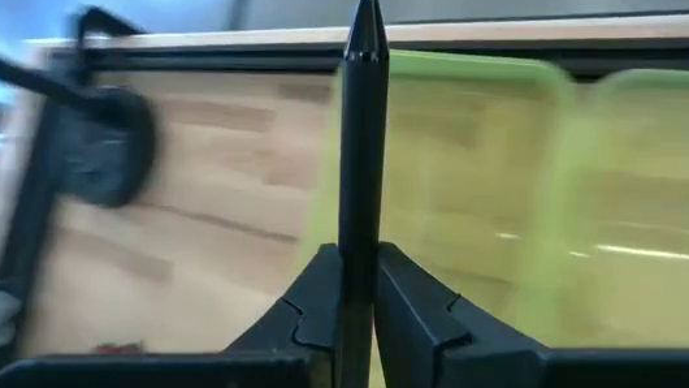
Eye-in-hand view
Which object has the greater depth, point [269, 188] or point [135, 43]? Point [135, 43]
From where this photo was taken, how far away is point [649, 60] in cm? 24.3 centimeters
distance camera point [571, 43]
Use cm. 26.0 centimeters
